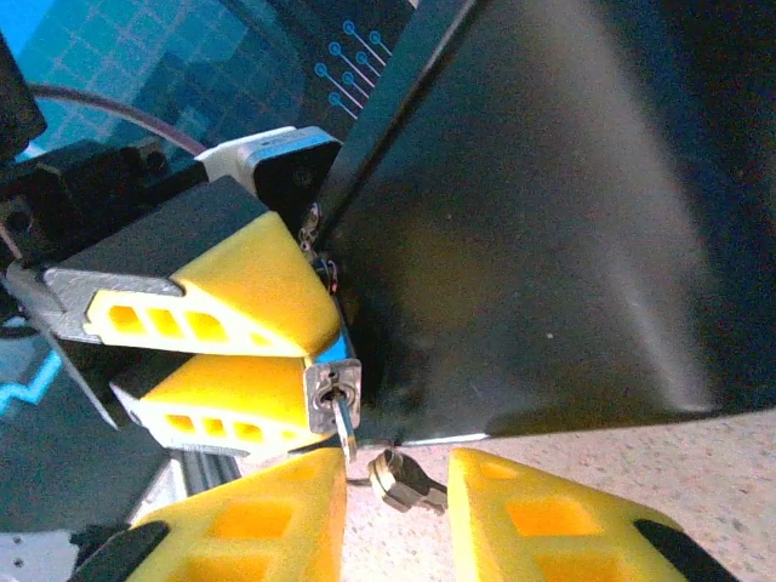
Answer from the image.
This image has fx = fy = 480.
| Euclidean distance to the padlock near (330, 394) from fingertips | 3.8 centimeters. |
